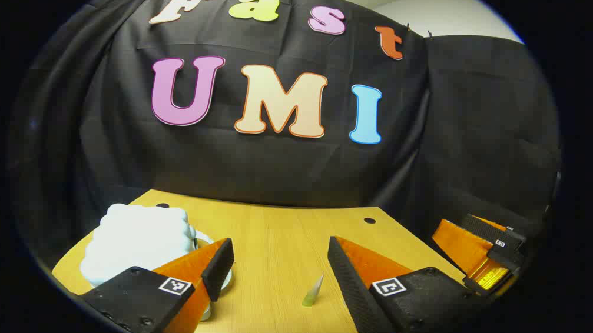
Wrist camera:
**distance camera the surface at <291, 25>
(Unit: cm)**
56.6

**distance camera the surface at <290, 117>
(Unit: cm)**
68.1

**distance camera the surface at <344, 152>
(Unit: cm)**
75.7

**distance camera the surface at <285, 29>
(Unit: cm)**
56.3

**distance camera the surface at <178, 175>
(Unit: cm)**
66.4

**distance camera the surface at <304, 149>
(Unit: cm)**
72.2

